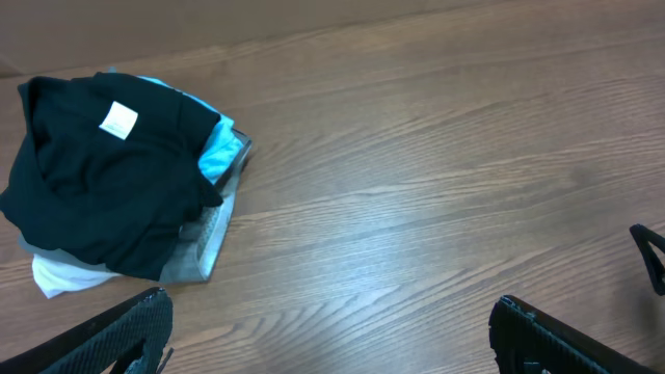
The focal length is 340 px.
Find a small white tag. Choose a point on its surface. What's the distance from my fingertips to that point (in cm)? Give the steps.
Where the fingertips would meet: at (330, 307), depth ≈ 9.5 cm
Small white tag: at (117, 121), depth ≈ 35.4 cm
Ahead = object depth − fingertip depth = 35.4 − 9.5 = 25.9 cm
Right of the fingertips ≈ -22.8 cm
Down from the fingertips ≈ -10.5 cm
Straight-line distance = √(ahead² + right² + down²) = √(25.9² + (-22.8)² + (-10.5)²) = 36.1 cm
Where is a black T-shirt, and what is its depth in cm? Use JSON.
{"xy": [104, 176], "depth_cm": 36.0}
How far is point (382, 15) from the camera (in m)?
0.707
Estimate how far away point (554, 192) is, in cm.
58.0
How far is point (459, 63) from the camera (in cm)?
68.1
